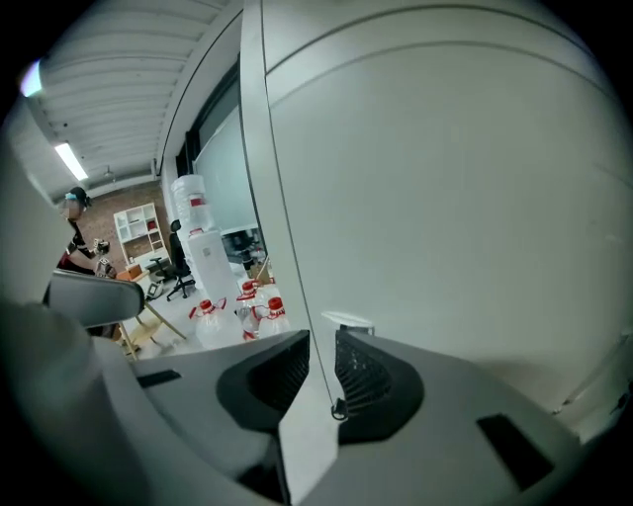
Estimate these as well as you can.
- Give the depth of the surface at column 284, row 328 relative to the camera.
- I'd estimate 56.9 centimetres.
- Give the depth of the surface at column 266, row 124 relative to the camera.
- I'd estimate 7.7 centimetres.
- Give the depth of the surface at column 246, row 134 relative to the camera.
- I'd estimate 9.0 centimetres.
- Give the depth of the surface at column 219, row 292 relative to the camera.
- I'd estimate 107.3 centimetres.
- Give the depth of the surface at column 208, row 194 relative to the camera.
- I'd estimate 169.7 centimetres.
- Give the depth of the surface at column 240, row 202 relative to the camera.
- I'd estimate 133.5 centimetres.
